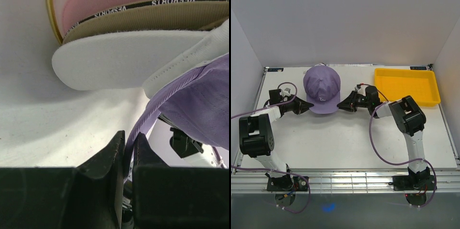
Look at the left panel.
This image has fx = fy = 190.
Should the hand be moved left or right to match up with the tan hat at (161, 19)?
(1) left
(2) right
(2) right
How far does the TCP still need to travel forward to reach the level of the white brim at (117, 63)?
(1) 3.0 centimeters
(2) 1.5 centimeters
(1) 3.0 centimeters
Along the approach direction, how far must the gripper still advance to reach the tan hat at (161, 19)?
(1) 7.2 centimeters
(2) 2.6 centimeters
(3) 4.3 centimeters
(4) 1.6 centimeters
(2) 2.6 centimeters
